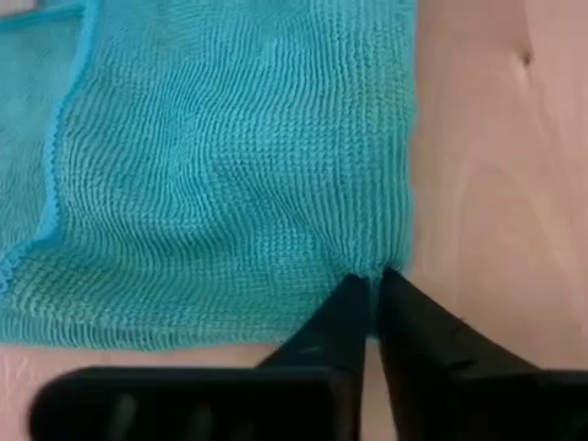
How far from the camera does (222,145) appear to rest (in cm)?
11.3

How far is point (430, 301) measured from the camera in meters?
0.081

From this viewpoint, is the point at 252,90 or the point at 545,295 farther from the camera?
the point at 252,90

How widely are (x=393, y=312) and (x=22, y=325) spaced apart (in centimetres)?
11.3

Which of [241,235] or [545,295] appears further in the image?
[241,235]

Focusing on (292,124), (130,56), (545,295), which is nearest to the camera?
(545,295)

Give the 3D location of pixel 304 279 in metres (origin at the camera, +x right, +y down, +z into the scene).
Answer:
(0.003, 0.016, 0.105)

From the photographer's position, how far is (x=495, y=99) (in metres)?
0.099

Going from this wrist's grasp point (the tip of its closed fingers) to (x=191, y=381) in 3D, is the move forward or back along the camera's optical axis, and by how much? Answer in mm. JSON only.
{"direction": "back", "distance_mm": 72}

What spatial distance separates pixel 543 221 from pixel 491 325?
28 mm

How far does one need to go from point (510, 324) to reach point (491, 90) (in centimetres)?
6.1

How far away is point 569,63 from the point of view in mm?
97

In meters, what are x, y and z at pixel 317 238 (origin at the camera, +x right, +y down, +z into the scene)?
(0.007, 0.005, 0.106)

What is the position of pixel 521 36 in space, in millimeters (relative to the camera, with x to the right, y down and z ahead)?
(61, -50, 101)

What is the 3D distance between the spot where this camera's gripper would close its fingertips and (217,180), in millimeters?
53

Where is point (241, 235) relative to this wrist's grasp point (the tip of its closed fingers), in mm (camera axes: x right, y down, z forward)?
(-36, -16, 4)

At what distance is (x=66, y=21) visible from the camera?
143 mm

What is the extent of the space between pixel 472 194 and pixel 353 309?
0.146 feet

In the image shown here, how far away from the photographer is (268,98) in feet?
0.376

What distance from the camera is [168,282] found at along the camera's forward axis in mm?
117

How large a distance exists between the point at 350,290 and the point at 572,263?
54 mm

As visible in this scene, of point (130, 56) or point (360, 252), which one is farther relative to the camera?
point (130, 56)

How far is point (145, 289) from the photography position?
118mm

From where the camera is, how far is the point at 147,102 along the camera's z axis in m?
0.127

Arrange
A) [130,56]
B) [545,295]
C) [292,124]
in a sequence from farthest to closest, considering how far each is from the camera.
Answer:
[130,56] → [292,124] → [545,295]

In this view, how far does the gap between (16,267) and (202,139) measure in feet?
0.215

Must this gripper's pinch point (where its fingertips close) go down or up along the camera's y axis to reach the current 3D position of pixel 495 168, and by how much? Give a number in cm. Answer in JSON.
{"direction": "up", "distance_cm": 3.3}
